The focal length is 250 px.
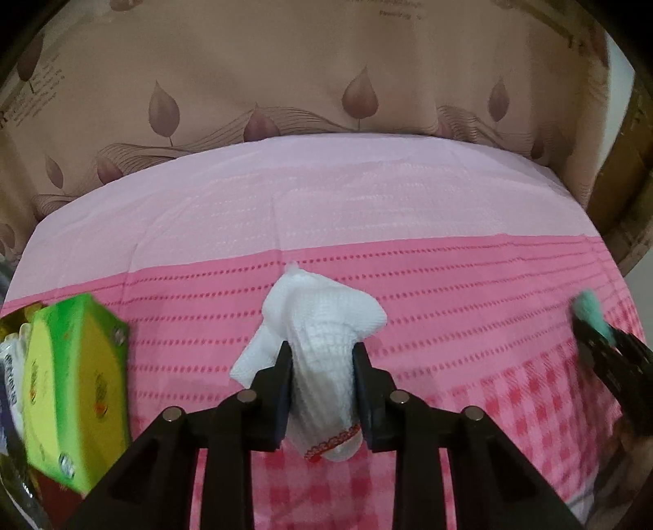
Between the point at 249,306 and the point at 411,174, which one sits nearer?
the point at 249,306

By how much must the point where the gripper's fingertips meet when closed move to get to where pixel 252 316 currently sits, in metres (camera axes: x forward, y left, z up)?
(0.039, 0.049, 0.010)

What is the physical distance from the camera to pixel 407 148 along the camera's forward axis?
292 mm

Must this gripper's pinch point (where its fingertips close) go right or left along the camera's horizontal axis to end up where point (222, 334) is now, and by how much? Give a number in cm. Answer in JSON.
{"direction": "left", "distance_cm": 6.9}

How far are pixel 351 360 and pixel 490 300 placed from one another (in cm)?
14.8

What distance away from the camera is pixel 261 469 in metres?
0.12

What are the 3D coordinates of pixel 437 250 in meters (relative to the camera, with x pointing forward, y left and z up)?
(0.201, -0.101, 0.027)

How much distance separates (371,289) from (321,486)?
0.14 m

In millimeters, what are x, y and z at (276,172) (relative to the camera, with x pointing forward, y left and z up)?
(259, 51, 121)

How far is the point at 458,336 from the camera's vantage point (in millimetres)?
161

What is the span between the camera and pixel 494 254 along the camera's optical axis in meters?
0.20

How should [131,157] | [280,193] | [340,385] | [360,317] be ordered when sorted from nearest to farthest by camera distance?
1. [340,385]
2. [360,317]
3. [280,193]
4. [131,157]

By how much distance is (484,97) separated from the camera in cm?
26.5

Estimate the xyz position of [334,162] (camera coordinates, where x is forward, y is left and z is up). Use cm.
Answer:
(26.7, -1.4, 13.7)

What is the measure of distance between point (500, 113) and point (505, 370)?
1.426 ft

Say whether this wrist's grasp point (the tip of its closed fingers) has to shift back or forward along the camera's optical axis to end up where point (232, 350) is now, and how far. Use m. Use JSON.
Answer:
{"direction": "forward", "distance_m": 0.025}

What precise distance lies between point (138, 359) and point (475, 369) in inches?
9.82

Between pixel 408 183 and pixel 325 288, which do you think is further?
pixel 408 183

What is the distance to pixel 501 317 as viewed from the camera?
0.546 ft

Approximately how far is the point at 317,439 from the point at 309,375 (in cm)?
2.7

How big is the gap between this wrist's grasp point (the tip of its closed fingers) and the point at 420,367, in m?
0.07

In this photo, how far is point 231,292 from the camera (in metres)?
0.18

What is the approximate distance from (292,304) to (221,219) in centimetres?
14.6

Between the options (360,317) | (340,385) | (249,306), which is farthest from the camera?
(249,306)

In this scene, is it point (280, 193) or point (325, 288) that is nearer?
point (325, 288)

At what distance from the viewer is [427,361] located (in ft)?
0.50

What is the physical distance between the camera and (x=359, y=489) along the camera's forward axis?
109 millimetres
